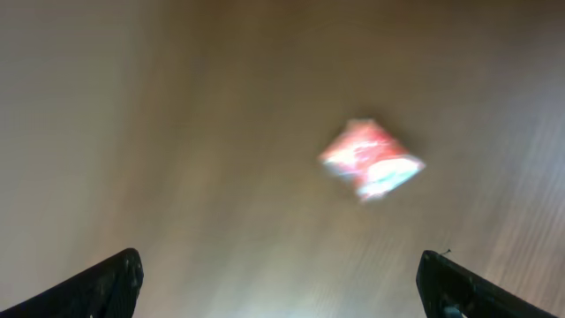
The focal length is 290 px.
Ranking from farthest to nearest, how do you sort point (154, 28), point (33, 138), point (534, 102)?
point (154, 28)
point (33, 138)
point (534, 102)

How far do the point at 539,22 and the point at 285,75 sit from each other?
263mm

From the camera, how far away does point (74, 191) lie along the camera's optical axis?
16.37 inches

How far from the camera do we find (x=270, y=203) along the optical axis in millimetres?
356

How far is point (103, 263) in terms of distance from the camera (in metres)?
0.08

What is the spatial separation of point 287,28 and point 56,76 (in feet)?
0.97

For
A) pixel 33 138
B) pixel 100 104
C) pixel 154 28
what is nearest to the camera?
pixel 33 138

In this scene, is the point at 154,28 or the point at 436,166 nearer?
the point at 436,166

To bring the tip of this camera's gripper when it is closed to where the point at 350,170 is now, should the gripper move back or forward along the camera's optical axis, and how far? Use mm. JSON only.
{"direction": "forward", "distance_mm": 230}

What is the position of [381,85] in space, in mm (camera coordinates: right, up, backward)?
(115, 82, -323)

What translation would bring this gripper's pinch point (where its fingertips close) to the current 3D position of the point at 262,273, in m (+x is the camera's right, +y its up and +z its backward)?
(-0.021, -0.106, -0.255)

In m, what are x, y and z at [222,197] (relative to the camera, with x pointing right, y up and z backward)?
(-0.077, -0.052, -0.382)

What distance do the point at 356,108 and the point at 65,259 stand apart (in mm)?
480

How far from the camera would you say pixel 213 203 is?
386 mm

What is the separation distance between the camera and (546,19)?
27.4 cm

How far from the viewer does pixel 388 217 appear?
305mm

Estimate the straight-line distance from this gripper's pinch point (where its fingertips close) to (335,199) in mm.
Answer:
242

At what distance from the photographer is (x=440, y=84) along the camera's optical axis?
301mm

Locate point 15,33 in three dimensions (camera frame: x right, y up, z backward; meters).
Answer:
(-0.287, 0.135, -0.308)

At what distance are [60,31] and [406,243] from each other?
1.531ft

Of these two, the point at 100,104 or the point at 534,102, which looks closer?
the point at 534,102

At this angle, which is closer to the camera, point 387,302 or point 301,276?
point 387,302

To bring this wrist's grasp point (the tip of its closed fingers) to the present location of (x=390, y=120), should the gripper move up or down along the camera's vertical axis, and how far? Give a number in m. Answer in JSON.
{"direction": "up", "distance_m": 0.076}

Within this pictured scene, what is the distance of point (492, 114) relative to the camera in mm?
281

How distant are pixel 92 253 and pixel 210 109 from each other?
0.31 meters

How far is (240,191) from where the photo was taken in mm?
373

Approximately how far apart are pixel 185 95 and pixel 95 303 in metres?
0.38
